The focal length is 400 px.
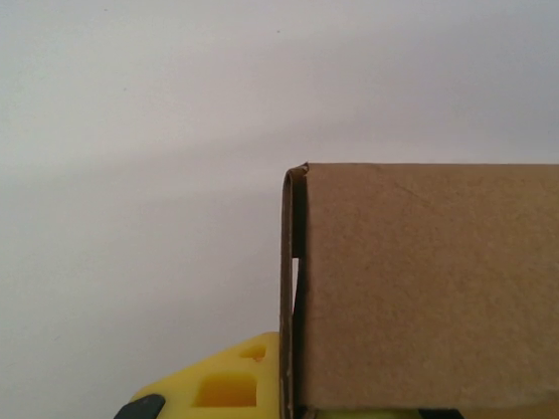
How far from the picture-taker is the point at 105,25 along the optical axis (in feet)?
0.91

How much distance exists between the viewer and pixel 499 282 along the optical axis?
0.07m

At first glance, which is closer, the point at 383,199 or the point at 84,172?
the point at 383,199

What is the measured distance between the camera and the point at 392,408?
6.0cm

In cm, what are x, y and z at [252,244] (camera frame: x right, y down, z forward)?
(-1.2, 1.5, 17.3)

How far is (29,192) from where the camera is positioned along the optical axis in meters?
0.19

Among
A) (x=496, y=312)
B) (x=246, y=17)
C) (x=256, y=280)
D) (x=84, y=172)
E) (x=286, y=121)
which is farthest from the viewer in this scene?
(x=246, y=17)

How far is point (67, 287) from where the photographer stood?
160 millimetres

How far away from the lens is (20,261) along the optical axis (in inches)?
6.55

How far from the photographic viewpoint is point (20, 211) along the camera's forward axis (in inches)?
7.16

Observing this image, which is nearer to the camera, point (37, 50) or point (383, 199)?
point (383, 199)

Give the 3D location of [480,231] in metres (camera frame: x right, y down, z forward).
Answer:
(0.036, 0.004, 0.071)

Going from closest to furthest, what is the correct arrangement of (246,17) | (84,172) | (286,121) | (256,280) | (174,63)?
(256,280), (84,172), (286,121), (174,63), (246,17)

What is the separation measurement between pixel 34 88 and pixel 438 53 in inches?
10.22

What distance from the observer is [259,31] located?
0.28 metres

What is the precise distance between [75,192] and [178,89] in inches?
3.45

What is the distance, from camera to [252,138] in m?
0.21

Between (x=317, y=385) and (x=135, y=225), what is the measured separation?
0.455 ft

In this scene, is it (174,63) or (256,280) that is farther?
(174,63)

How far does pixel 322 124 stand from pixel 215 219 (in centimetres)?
8.5

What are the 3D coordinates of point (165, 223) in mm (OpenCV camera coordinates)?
(-51, 6, 179)

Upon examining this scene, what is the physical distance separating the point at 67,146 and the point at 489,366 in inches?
8.39
